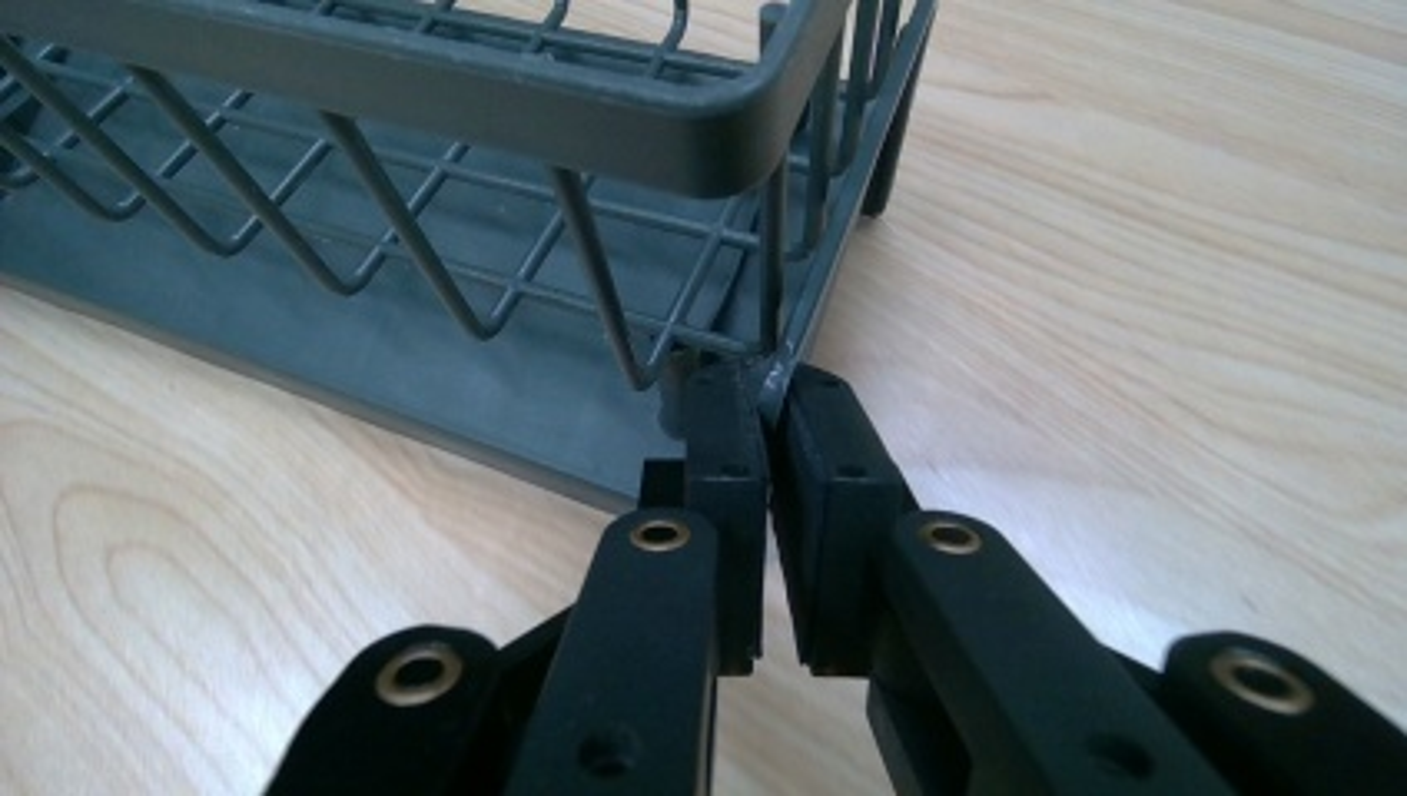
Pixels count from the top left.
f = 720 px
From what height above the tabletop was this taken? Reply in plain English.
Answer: The lens's height over the tabletop is 13.8 centimeters.
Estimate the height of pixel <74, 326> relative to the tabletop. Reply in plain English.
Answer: Measured up from the tabletop, pixel <74, 326> is at 0.0 centimeters.
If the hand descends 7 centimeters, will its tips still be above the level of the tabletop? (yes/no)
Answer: No
